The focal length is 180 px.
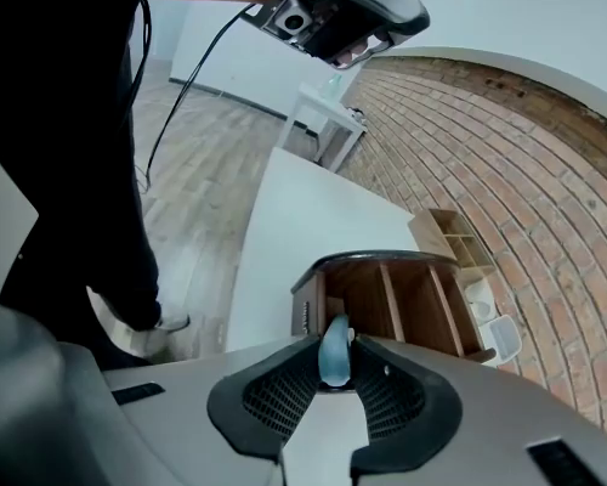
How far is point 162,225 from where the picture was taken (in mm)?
948

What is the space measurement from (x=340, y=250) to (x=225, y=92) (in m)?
3.404

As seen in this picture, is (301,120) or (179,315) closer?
(179,315)

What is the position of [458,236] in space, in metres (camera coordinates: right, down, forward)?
(0.360, -0.017, 0.339)

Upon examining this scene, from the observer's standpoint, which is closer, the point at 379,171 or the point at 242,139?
the point at 379,171

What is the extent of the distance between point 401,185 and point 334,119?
31.87 inches

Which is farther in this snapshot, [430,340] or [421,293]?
[421,293]

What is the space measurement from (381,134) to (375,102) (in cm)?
50.4

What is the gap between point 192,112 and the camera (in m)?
1.798

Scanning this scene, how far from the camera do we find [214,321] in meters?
0.795

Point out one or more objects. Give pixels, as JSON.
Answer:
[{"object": "utility knife", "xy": [336, 352]}, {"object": "box", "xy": [395, 292]}]

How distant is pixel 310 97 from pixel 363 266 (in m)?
1.392

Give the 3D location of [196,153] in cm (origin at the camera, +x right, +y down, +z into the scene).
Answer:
(-93.7, -75.4, 141.1)

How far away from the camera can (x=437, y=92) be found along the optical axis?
2.110 feet

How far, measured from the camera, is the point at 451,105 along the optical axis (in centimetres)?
56.2

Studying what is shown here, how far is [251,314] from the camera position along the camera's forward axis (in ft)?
0.550

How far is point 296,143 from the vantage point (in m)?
2.333

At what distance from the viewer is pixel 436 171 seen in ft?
1.983
